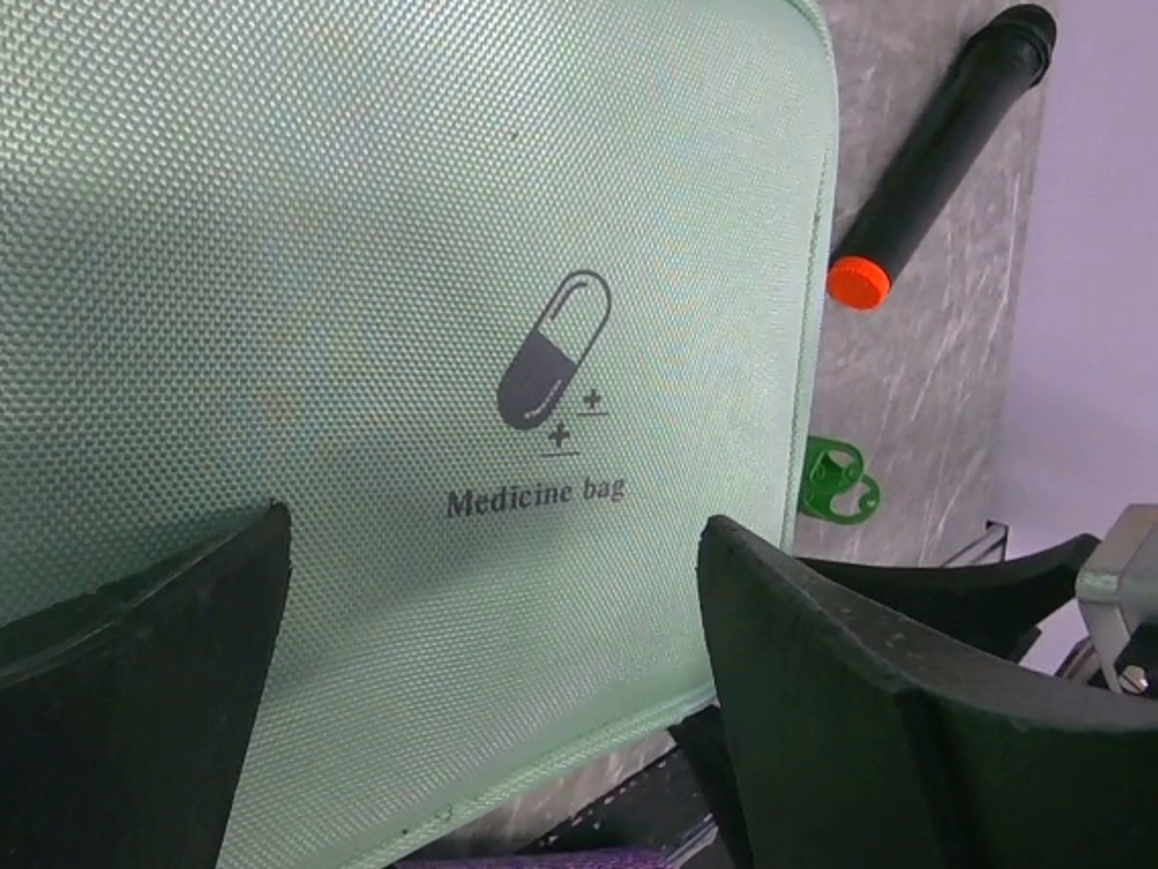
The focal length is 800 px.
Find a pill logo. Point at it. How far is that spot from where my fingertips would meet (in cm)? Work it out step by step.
Where the fingertips would meet: at (490, 527), depth ≈ 14.9 cm
Pill logo: at (550, 357), depth ≈ 17.9 cm
Forward = object depth − fingertip depth = 17.9 − 14.9 = 3.0 cm
Right of the fingertips ≈ 1.2 cm
Down from the fingertips ≈ -3.5 cm
Straight-line distance = √(forward² + right² + down²) = √(3.0² + 1.2² + (-3.5)²) = 4.8 cm
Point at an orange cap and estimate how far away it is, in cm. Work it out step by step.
Pixel: (857, 279)
Opposite edges: (847, 306), (870, 260)
Size in pixels = √((870 − 847)² + (306 − 260)²) = 51 px
Physical size ≈ 2.9 cm
Depth = focal length × physical size / size in pixels = 800 × 2.9 / 51 = 45.5 cm
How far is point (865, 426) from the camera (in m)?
0.515
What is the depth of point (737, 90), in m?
0.204
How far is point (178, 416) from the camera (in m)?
0.130
